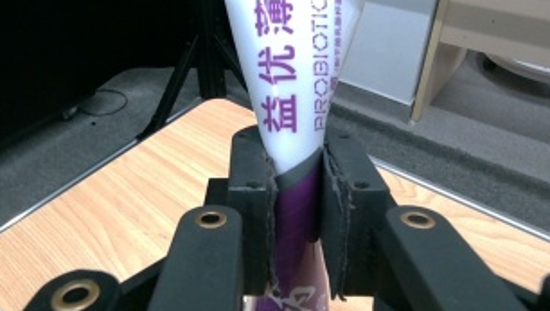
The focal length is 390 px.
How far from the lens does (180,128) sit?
0.50 m

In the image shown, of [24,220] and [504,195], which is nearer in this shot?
[24,220]

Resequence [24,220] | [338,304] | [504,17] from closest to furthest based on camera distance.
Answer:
[338,304] < [24,220] < [504,17]

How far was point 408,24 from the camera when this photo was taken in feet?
4.22

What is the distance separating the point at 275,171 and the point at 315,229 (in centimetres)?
1.8

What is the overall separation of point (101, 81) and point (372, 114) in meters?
1.12

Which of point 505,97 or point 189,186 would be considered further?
point 505,97

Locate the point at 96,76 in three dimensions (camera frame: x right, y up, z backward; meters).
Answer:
(-0.743, 0.328, -1.568)

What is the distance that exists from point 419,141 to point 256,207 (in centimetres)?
141.4

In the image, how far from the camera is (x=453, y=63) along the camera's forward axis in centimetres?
163.4

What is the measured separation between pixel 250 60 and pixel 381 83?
1.48 meters

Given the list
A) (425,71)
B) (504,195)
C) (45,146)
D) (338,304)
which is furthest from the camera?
(45,146)

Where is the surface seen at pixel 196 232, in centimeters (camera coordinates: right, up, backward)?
(-1.3, -1.3, -6.6)

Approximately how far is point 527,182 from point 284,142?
54.89 inches

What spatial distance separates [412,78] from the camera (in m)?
1.39

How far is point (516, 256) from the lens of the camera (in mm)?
356

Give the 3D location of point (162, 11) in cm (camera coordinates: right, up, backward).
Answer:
(-50.2, 64.3, -168.6)

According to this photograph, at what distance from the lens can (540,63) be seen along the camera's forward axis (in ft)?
3.74

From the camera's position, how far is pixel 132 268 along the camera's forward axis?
1.139ft

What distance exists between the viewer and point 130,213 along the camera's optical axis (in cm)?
39.4

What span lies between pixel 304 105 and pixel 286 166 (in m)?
0.01

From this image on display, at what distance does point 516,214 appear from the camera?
115.3cm

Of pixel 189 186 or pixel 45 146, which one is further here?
pixel 45 146
